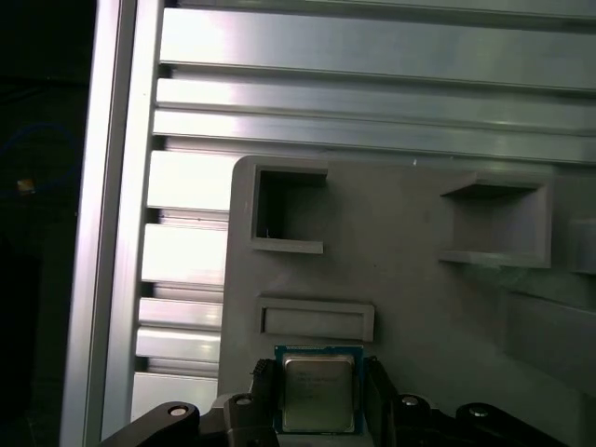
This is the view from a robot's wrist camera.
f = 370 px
Am I right that the pocket seen at (290, 209) is closer to the camera than the cpu seen at (318, 387), or not? Answer yes or no. No
How long would a straight line from the cpu seen at (318, 387) to the surface at (288, 261) be? (in m) Number only. 0.065
Estimate, in the real 3D scene, the distance from the surface at (423, 70) to the pocket seen at (290, 209). (in m) Number only. 0.106
Find the distance between the surface at (478, 182) and the surface at (498, 226). (in m) Number only. 0.037
